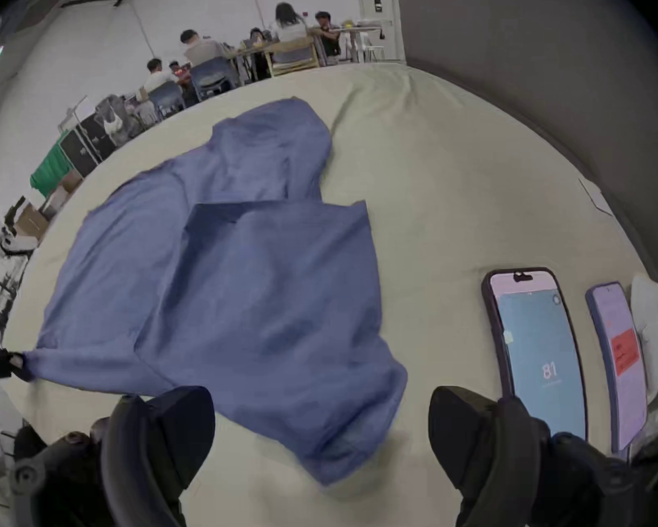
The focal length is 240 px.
**Question:** Along the viewing direction, how far away is the surface at 338,198 (m)? A rough figure will do.
**Answer:** 0.24

**Question:** Check which of the surface at 304,455 and the surface at 236,352 is farther from the camera.
**Answer:** surface at 236,352

**Question:** i need the depth for the surface at 374,374
Answer in m. A rough figure will do.
**Answer:** 0.14

